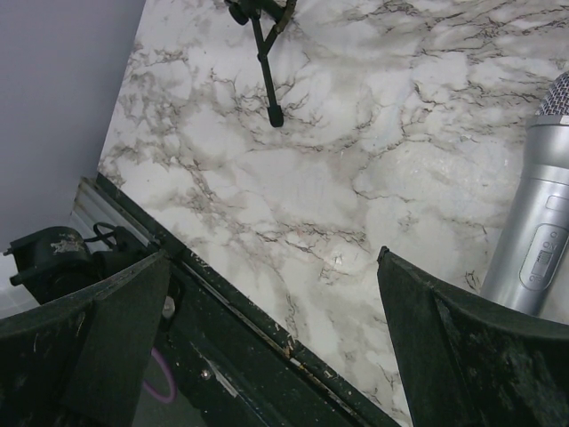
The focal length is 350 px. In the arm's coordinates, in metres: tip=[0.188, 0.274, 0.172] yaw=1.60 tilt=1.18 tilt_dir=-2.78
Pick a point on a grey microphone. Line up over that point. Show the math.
Grey microphone: at (534, 237)
Where the gripper would land: (405, 269)
Offset right in the image ~ 0.087 m
Offset up in the image ~ 0.013 m
Image right, in the arm's axes = (cos(yaw), sin(yaw)) = (cos(1.60), sin(1.60)) = (-0.029, 1.000)
Image up, in the arm's axes = (-sin(yaw), cos(yaw)) = (-1.000, -0.029)
Move = offset right * image right + offset up * image up = 0.087 * (-0.029, 1.000) + 0.013 * (-1.000, -0.029) = (-0.016, 0.087) m
Goal = tip + move = (0.188, 0.274) + (-0.016, 0.087) = (0.172, 0.361) m
Distance to move = sqrt((-0.016)**2 + 0.087**2) = 0.088 m
Lined up to begin with (within 0.02 m)? 0.088 >= 0.02, so no
